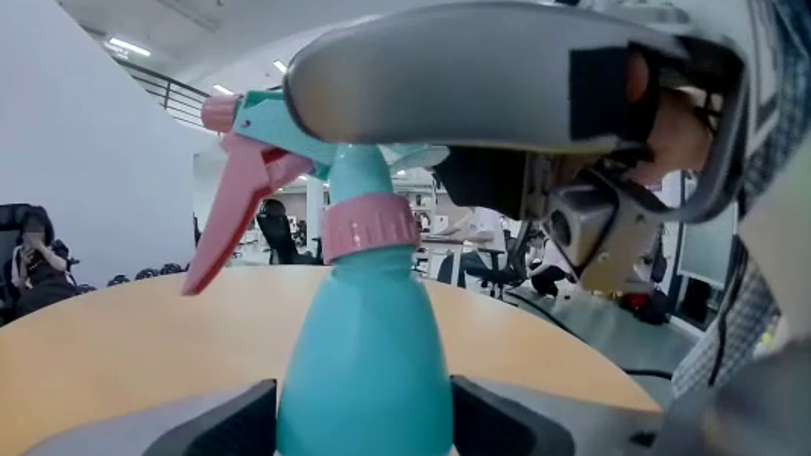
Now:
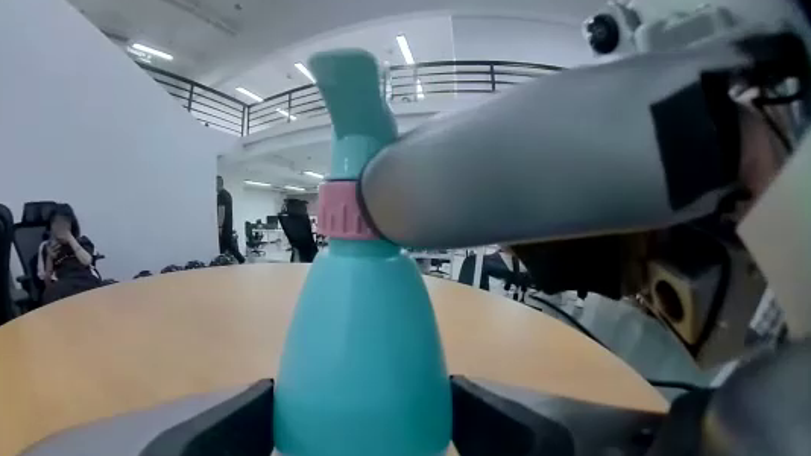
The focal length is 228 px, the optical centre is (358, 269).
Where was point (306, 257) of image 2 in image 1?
[285, 258]
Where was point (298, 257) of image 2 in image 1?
[277, 259]
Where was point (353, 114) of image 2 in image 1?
moved
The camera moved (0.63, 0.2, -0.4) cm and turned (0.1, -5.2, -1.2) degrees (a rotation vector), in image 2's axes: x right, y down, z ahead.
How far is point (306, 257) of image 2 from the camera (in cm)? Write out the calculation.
Match in image 1: (285, 258)
Lens distortion: small
Corrected for the turn = (285, 258) rotated by (-0.1, 5.2, 1.2) degrees = (307, 257)
Shift in x = 307 - 306 = 1 px, too small to triangulate
Depth by eye ~ 212.9 cm
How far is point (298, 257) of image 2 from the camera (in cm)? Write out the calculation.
Match in image 1: (277, 259)
Lens distortion: small
Corrected for the turn = (277, 259) rotated by (-0.1, 5.2, 1.2) degrees = (300, 258)
Shift in x = 300 - 298 = 2 px, too small to triangulate
Depth by eye ~ 215.0 cm
